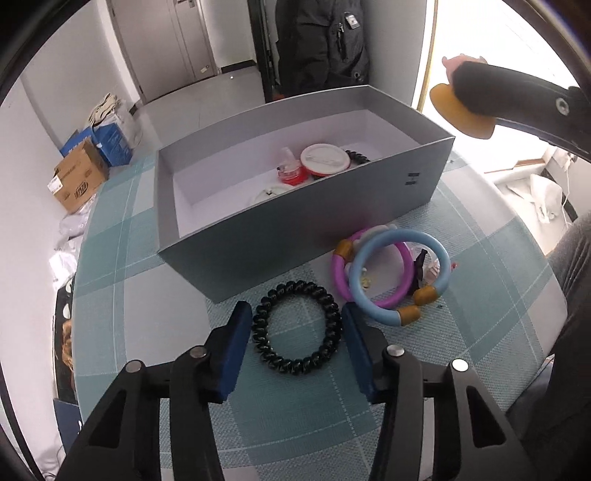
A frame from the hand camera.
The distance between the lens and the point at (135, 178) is 218 mm.
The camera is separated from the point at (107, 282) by 147 mm.
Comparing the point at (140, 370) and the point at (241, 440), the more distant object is the point at (241, 440).
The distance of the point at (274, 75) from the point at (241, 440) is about 1551 mm.
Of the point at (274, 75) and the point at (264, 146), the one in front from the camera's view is the point at (264, 146).
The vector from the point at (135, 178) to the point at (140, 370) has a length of 250 mm.
